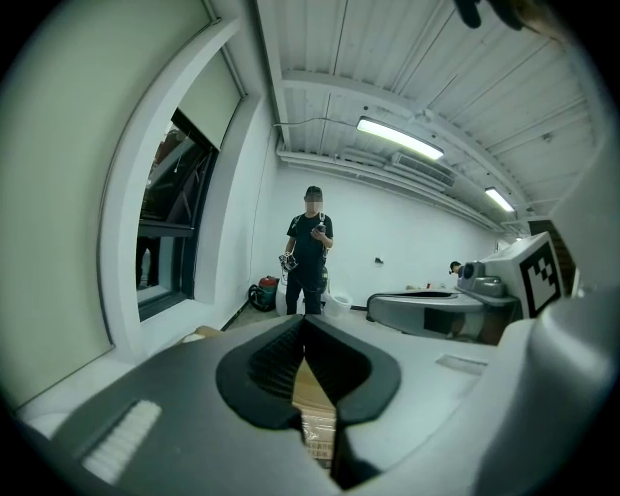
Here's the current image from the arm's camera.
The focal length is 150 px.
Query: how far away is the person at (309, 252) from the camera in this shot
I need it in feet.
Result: 4.9
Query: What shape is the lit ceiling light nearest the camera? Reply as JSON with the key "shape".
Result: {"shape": "long rectangle"}
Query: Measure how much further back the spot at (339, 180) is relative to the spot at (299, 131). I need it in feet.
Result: 2.0
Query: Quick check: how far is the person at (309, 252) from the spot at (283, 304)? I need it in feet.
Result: 3.3
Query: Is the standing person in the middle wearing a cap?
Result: Yes, a dark cap.
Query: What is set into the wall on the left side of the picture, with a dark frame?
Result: It is a window with a dark frame, partly open.
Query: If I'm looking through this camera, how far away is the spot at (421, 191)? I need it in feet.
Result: 7.9
